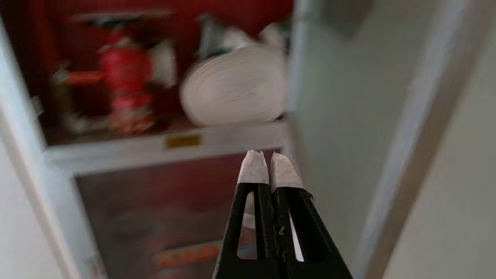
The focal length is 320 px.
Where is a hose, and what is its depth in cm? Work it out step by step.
Location: (235, 90)
Edge pixels: (180, 88), (285, 80)
Apparent size = √((285 - 180)² + (88 - 80)²) = 105 px
Actual size ≈ 26.3 cm
Depth = focal length × actual size / apparent size = 320 × 26.3 / 105 = 80.2 cm
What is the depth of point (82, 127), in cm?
78.2
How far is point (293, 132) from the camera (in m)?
0.85
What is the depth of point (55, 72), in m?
0.70
